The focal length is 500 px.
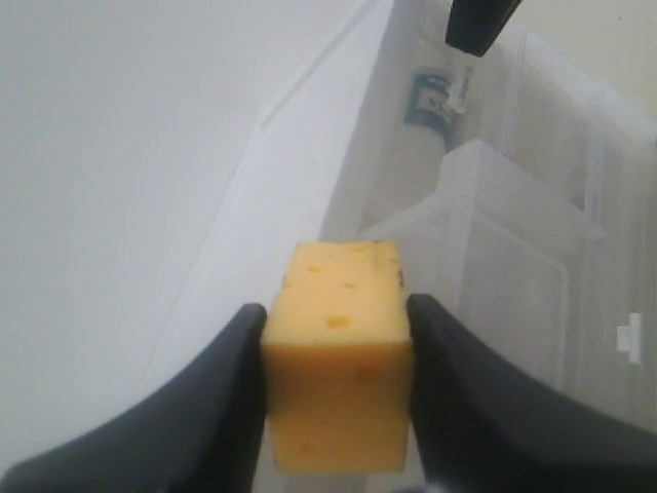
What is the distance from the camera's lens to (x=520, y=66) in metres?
0.33

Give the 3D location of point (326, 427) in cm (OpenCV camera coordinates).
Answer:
(0.0, 4.3, 10.6)

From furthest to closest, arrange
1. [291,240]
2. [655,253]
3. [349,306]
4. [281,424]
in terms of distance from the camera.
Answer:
1. [655,253]
2. [291,240]
3. [349,306]
4. [281,424]

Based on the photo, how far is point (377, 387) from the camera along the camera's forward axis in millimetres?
79

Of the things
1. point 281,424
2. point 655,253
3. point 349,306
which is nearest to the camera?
point 281,424

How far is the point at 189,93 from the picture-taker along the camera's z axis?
0.45 metres

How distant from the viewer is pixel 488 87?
30.8cm

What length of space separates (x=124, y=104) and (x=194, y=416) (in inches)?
15.90

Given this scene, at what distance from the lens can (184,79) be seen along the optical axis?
44.5cm

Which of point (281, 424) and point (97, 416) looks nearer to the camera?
point (281, 424)

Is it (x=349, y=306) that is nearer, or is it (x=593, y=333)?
(x=349, y=306)

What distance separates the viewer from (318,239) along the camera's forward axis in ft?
0.71

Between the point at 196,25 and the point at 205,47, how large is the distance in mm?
20

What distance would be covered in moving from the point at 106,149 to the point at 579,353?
1.209 ft

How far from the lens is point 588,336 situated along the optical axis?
0.30 metres

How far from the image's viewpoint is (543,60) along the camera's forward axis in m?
0.35

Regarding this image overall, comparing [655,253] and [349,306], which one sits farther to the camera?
[655,253]

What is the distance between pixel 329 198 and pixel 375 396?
6.05 inches

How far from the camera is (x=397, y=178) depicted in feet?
0.84

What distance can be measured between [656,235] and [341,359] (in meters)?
0.35

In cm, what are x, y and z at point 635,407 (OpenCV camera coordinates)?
(18.5, 11.0, 30.5)

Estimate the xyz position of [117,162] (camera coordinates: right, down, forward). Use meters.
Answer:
(-0.169, -0.049, 0.411)
